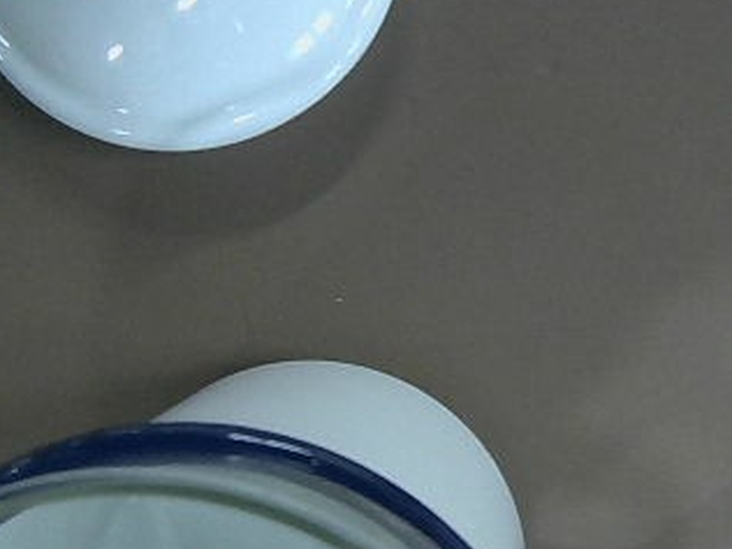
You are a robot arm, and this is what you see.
Q1. distance the surface at column 719, row 325 and the surface at column 103, row 137
A) 80 millimeters B) 151 millimeters C) 43 millimeters D) 23 millimeters
A1. B

Q2. Depth reading at the surface at column 75, row 429?
A) 162 millimeters B) 97 millimeters C) 452 millimeters D) 271 millimeters
A2. D

Q3. Estimate how far the surface at column 489, row 353 lies from the surface at column 75, row 429 in the physical scene.
A) 432 millimeters B) 102 millimeters C) 165 millimeters D) 267 millimeters
A3. B

Q4. If I'm looking through this camera, how far away is the surface at column 103, row 137?
A) 430 millimeters B) 260 millimeters
A4. B

Q5. Depth of the surface at column 489, row 353 from the viewer?
A) 127 millimeters B) 254 millimeters
A5. B

